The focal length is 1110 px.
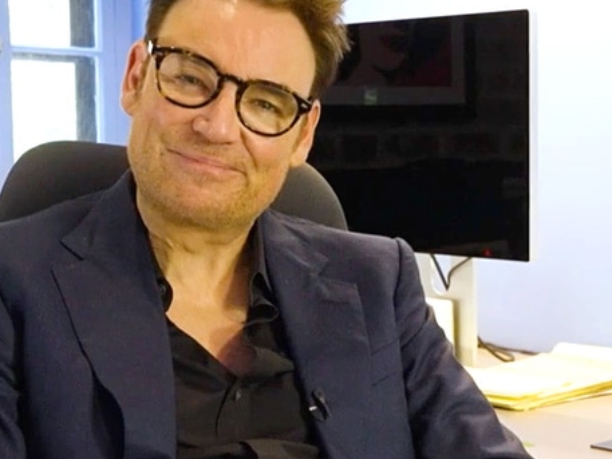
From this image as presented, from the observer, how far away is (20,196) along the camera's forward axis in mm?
1458

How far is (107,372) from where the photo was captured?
48.4 inches

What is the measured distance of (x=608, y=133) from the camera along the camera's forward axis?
2195 millimetres

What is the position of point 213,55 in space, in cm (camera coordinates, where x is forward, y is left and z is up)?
(133, 11, 21)

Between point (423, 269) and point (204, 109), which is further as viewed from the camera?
point (423, 269)

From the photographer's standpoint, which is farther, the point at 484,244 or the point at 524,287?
the point at 524,287

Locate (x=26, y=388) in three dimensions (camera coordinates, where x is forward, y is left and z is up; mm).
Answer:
(1222, 313, -178)

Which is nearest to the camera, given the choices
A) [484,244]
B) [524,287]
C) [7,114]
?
[484,244]

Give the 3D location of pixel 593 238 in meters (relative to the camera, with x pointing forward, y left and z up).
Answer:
(2.22, -0.56, -0.02)

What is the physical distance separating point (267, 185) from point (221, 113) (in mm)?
111

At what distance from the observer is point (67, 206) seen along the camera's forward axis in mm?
1384

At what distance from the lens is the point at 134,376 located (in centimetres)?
124

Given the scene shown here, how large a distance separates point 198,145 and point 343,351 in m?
0.31

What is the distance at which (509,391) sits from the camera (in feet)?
6.01

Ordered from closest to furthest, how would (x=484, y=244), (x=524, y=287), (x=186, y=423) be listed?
(x=186, y=423)
(x=484, y=244)
(x=524, y=287)

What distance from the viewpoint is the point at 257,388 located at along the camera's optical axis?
4.40 ft

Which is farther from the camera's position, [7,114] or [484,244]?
[7,114]

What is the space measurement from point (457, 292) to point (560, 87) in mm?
503

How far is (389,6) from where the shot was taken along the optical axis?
258 centimetres

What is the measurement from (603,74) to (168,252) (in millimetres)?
1142

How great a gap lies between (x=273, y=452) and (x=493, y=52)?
0.94 meters

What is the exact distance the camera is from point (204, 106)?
1.33 meters

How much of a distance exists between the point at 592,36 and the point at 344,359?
3.66ft
